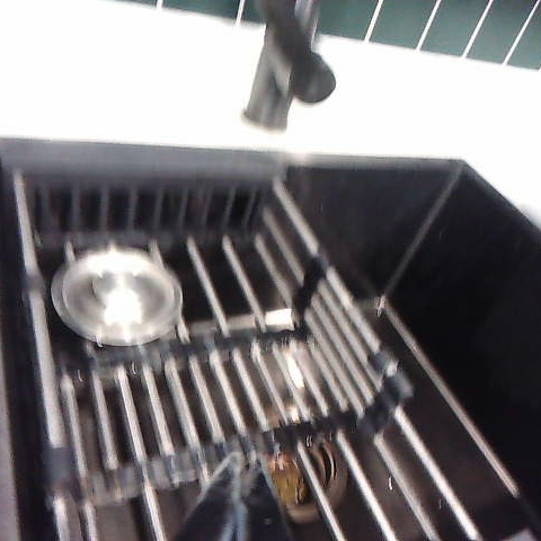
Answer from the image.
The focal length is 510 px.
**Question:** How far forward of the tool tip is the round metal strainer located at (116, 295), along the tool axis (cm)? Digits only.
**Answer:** 23.6

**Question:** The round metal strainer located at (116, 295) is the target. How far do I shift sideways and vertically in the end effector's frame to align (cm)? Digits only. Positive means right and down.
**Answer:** [-11.7, 10.7]

